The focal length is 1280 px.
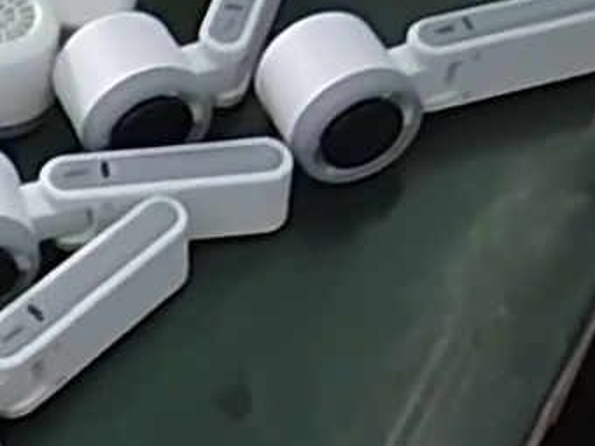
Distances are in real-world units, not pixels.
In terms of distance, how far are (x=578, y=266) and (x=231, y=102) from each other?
0.17 meters

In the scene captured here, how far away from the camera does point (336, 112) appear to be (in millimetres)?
539

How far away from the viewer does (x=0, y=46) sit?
555mm

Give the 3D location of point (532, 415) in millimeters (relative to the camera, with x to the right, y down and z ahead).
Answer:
(88, 72, 507)

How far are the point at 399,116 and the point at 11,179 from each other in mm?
166

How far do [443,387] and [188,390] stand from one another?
0.325 feet

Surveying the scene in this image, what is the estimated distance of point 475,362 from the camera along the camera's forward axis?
0.51 meters

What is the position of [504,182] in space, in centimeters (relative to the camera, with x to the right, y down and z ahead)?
(9.5, -1.9, 60.7)

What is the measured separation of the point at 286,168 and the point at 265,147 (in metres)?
0.01

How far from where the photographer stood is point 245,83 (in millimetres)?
580

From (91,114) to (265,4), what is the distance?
0.11m

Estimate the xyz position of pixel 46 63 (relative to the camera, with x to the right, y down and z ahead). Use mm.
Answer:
(-112, -71, 563)

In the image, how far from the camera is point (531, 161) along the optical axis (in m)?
0.61

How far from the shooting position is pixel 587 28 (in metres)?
0.60

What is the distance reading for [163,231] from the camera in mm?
517

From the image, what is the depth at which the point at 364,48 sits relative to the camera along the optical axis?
1.850 feet

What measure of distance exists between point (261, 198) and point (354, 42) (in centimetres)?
8.3

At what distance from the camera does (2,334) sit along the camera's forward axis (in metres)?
0.47
